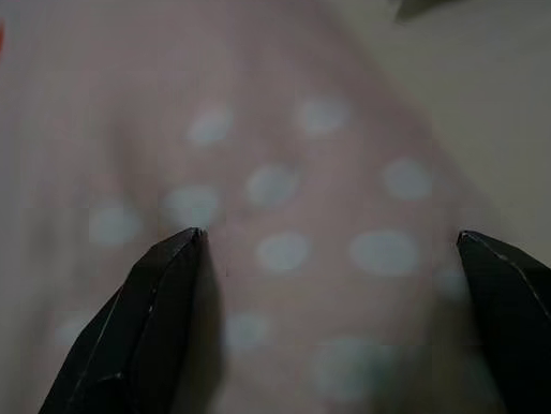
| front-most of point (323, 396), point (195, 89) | point (323, 396) |
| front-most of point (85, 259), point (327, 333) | point (327, 333) |
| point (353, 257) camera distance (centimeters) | 10.2 |
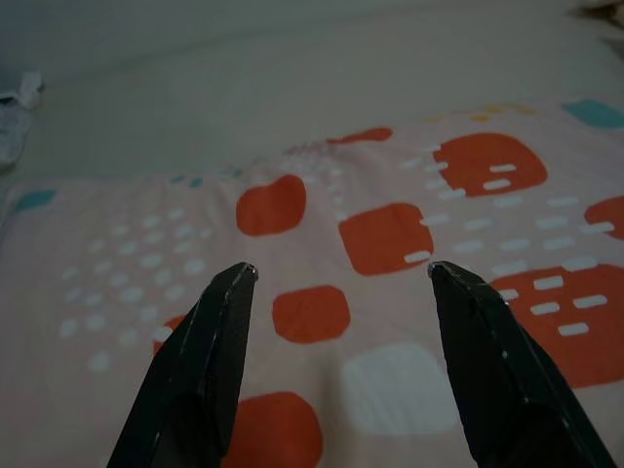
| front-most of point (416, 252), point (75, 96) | point (416, 252) |
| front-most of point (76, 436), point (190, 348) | point (190, 348) |
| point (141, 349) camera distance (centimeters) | 25.7 |
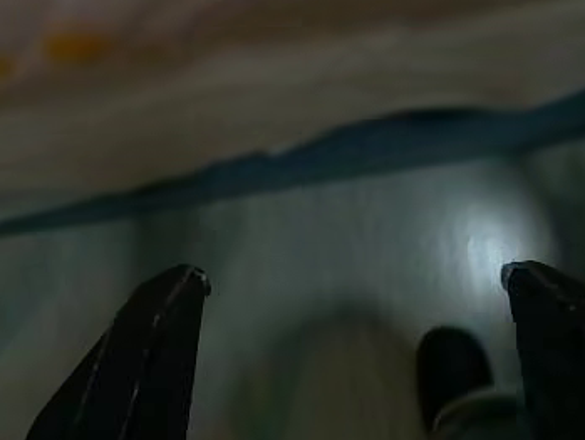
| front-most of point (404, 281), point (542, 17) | point (542, 17) |
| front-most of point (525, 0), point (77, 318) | point (525, 0) |
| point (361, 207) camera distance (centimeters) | 64.5 |
